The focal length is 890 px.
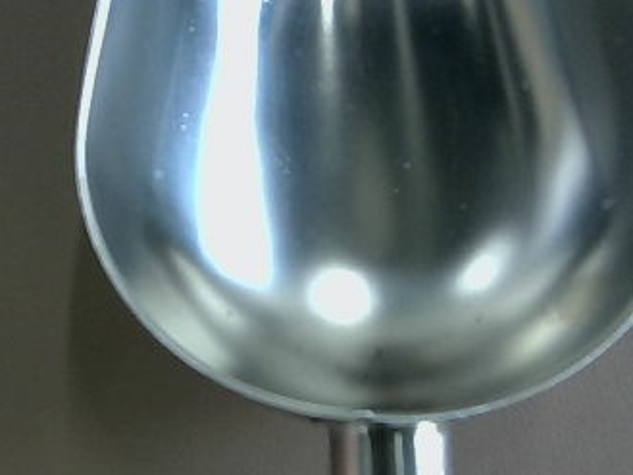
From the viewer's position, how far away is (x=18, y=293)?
182 millimetres

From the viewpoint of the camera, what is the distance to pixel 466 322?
0.163 meters

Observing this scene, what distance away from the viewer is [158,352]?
0.593 ft

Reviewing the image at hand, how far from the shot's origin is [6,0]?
19.0 cm

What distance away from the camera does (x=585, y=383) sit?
182mm

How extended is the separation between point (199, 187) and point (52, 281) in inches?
1.65

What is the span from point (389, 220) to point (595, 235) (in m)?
0.037

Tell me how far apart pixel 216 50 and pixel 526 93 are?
58 millimetres

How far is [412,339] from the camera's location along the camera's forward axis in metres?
0.162

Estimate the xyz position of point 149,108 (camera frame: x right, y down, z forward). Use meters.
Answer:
(-0.031, -0.024, 0.165)

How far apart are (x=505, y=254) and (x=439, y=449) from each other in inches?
1.60

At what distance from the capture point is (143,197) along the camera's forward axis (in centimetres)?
16.2

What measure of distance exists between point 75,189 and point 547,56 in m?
0.097

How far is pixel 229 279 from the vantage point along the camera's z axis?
161 millimetres

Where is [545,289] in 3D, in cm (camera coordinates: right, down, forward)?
(4.1, 1.0, 16.6)

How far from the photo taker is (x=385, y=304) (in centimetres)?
16.3

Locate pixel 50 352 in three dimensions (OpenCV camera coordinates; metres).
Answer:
(-0.055, 0.024, 0.180)

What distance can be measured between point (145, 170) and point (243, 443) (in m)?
0.059
